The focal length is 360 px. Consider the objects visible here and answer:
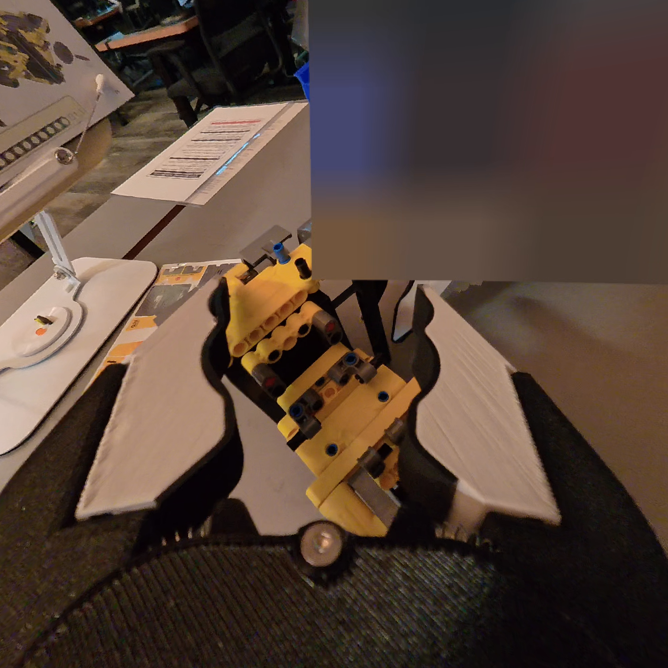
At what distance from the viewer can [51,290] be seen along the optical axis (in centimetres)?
41.4

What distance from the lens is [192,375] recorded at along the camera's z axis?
87mm

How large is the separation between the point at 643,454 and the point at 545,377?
57mm

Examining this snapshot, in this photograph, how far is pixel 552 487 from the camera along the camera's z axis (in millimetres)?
66

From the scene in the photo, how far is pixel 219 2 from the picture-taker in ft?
5.105

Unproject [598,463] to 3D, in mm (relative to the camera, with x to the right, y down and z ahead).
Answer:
(50, 24, 70)

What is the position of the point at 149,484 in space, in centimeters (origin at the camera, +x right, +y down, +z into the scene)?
(-3.3, 2.7, 6.4)

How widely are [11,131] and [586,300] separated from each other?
0.422 meters

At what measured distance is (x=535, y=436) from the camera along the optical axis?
0.245 feet

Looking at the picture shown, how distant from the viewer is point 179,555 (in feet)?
0.169

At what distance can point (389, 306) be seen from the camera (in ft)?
0.928

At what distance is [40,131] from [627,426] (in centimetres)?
43.6

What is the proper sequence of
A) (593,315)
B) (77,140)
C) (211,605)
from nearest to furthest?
1. (211,605)
2. (593,315)
3. (77,140)

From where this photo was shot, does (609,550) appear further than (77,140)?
No

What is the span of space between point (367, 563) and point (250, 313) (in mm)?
102

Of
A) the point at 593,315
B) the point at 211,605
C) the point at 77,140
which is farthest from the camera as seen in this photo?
the point at 77,140

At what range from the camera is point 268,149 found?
0.508 meters

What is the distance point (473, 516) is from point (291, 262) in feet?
0.371

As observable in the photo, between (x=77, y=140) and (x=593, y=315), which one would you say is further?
(x=77, y=140)

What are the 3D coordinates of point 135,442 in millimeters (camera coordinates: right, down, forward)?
(-40, 21, 71)

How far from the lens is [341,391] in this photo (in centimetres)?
16.0

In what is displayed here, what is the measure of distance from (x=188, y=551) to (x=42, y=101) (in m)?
0.361
